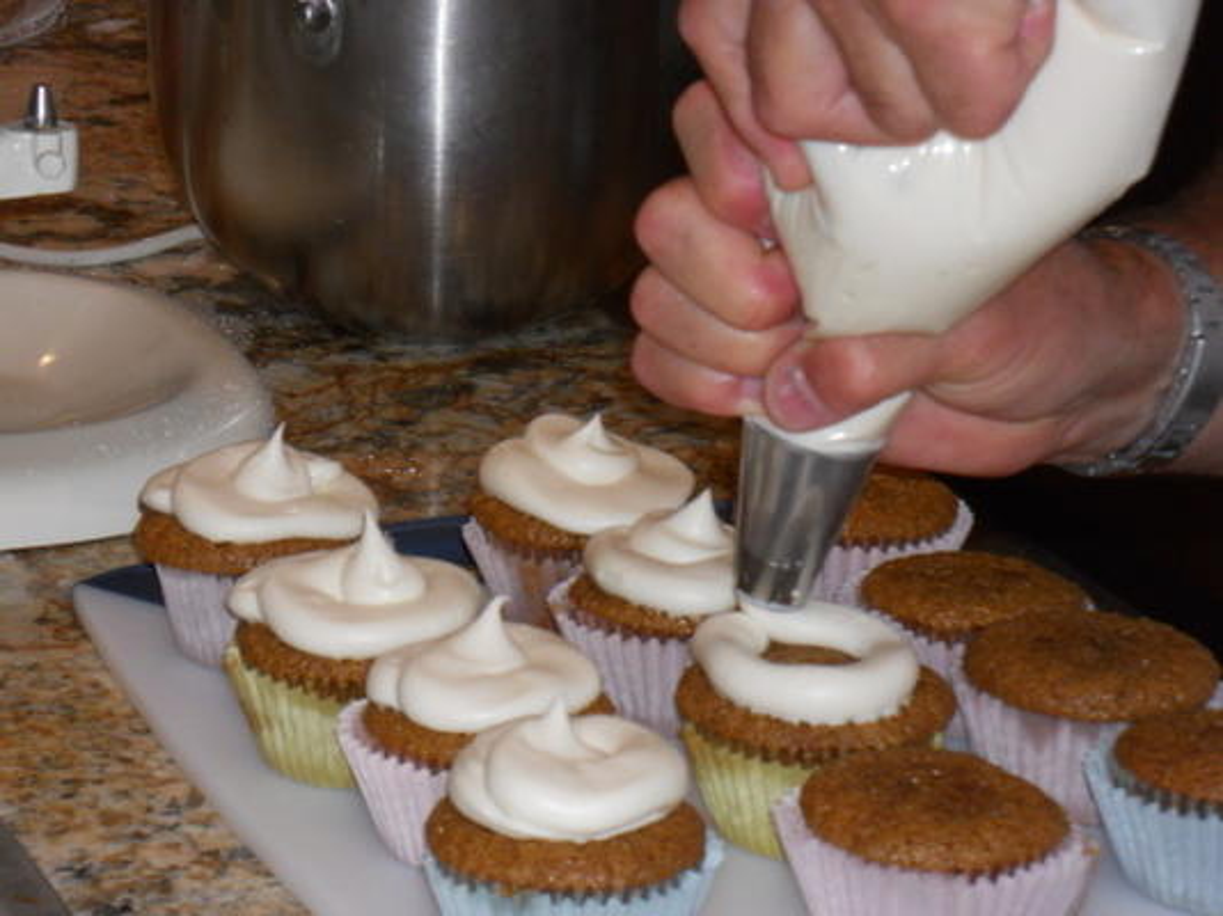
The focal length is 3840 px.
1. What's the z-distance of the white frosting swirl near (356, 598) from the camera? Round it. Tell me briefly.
Depth: 39in.
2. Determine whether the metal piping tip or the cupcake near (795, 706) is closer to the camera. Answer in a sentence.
It looks like the metal piping tip is nearer.
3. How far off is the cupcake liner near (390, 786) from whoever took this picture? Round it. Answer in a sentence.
I'd say 37in.
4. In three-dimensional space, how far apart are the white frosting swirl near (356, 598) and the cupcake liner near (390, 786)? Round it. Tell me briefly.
Somewhere around 3in.
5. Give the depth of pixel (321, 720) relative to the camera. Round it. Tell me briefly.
Maybe 39in.
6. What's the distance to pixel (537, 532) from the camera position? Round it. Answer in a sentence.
That's 42in.
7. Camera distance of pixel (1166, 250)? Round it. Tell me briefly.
Somewhere near 40in.
